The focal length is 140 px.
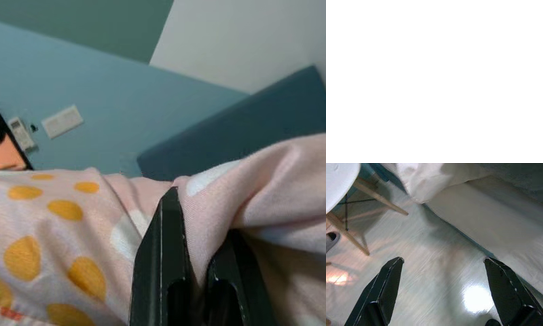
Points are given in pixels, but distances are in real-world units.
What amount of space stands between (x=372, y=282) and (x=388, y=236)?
2.641 ft

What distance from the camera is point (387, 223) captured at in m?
0.85

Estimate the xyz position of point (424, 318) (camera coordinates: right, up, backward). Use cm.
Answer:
(-5.4, -34.9, -64.7)

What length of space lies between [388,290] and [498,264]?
71 millimetres

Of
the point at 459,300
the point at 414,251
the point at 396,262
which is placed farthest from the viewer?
the point at 414,251

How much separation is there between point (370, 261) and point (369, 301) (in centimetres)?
83.1

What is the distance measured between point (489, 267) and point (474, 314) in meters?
0.59

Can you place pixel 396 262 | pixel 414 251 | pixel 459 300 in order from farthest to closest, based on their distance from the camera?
pixel 414 251 → pixel 459 300 → pixel 396 262

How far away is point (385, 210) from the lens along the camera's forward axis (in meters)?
0.88

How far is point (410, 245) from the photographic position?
792 millimetres

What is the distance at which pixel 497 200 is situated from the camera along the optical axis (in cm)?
31.3

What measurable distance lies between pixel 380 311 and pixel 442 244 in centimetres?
69.1

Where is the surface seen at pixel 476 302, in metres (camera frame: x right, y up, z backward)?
(0.182, -0.263, -0.618)

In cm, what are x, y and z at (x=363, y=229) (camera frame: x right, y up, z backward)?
(-46.3, 9.2, -87.3)

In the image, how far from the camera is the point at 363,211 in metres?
0.91

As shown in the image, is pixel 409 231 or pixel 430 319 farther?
pixel 409 231

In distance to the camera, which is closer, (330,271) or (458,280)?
(458,280)

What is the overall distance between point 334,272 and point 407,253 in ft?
1.64

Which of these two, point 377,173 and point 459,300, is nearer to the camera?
point 459,300

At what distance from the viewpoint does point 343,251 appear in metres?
0.88

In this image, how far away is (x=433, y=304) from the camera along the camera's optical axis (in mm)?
660

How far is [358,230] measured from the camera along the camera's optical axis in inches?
34.73

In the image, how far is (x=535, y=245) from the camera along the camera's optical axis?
0.30 m
